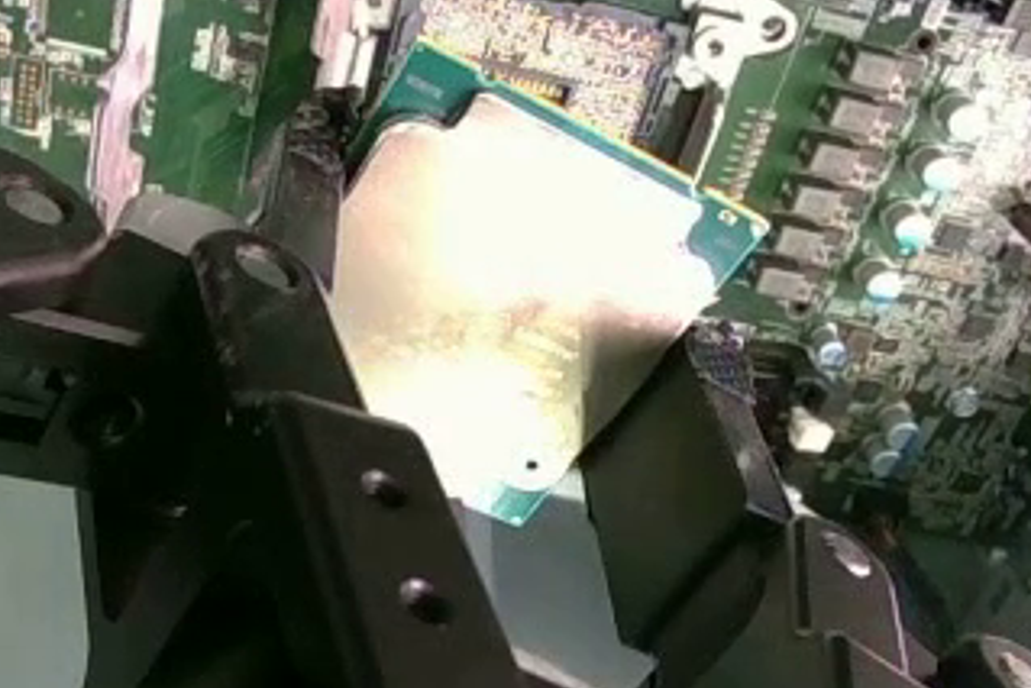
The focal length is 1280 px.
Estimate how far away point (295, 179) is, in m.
0.145
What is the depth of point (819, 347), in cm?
30.2
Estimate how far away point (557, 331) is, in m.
0.147
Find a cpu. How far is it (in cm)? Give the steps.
Location: (521, 285)
Edge pixels: (341, 215), (644, 375)
Span in the image = √((644 - 341)² + (375 - 215)²) = 343 px
True span ≈ 4.0 cm
Distance from the camera = focal length × true span / span in the image = 1280 × 4.0 / 343 = 14.9 cm
